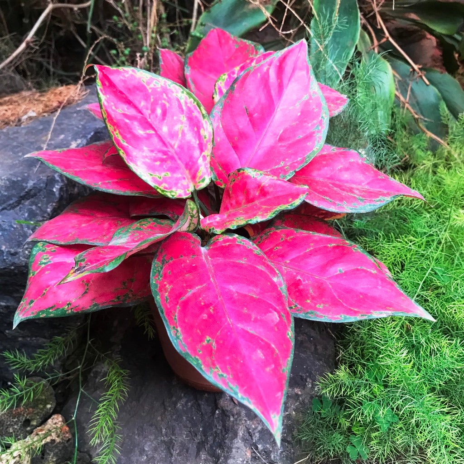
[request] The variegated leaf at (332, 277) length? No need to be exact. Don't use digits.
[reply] One hundred sixty-two millimetres
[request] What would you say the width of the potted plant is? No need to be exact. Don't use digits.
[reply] Three hundred fifty-seven millimetres
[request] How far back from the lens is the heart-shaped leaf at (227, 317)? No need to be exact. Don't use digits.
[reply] Three hundred fifty-one millimetres
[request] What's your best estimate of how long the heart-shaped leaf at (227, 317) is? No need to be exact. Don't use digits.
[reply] One hundred sixty-four millimetres
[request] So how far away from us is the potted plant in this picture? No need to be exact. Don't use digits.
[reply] Four hundred twenty-eight millimetres
